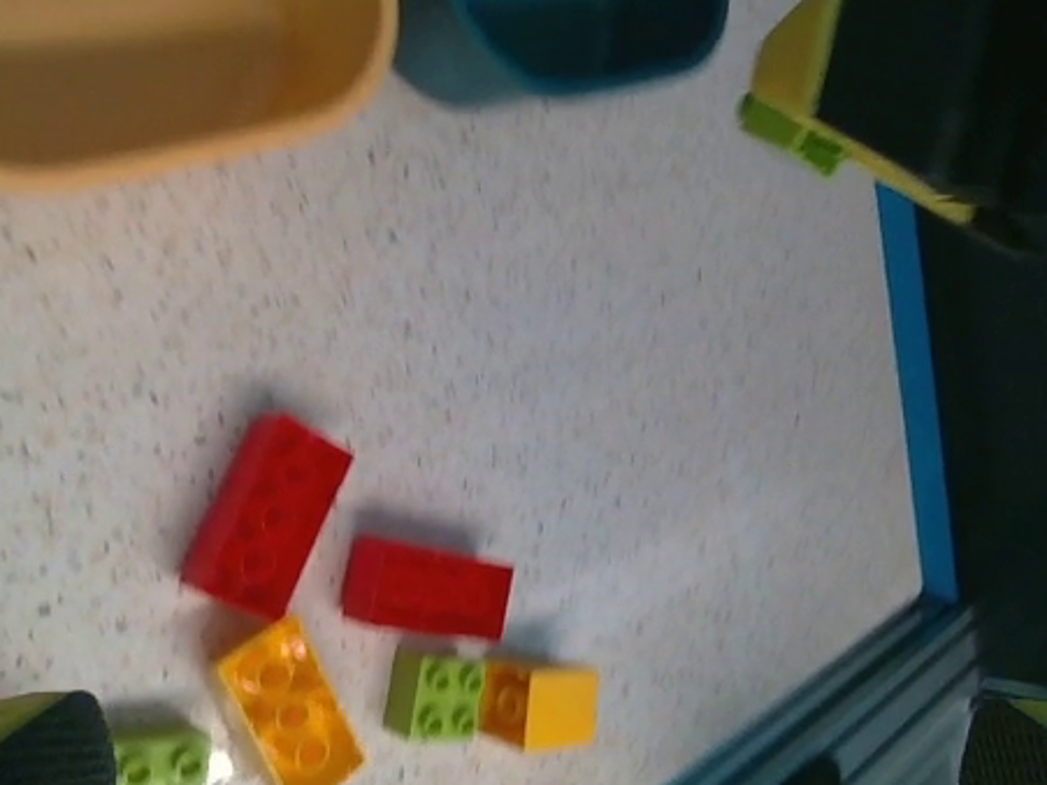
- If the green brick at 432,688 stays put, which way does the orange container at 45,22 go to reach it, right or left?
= right
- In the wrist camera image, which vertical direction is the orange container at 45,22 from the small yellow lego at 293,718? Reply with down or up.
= up
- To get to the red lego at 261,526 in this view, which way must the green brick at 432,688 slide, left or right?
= left
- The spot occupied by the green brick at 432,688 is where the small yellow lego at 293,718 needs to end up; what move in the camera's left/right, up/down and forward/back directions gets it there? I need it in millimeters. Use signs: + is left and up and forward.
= -44, +0, +34
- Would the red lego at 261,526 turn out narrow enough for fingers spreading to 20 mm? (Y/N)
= N
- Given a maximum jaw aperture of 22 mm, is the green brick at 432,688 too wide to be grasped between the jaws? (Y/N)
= Y
